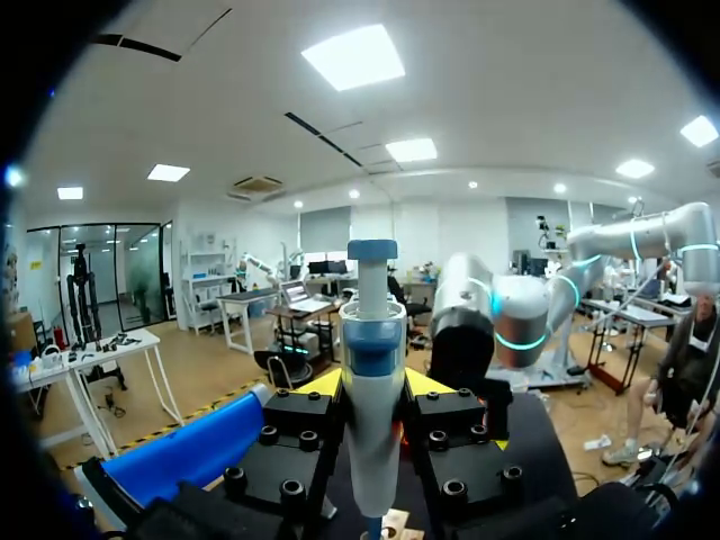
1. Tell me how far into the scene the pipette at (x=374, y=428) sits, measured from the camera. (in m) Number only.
0.09
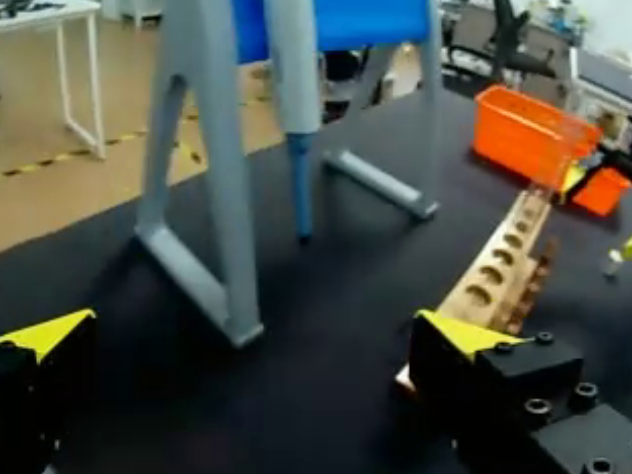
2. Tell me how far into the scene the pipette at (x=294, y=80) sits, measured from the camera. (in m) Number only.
0.25
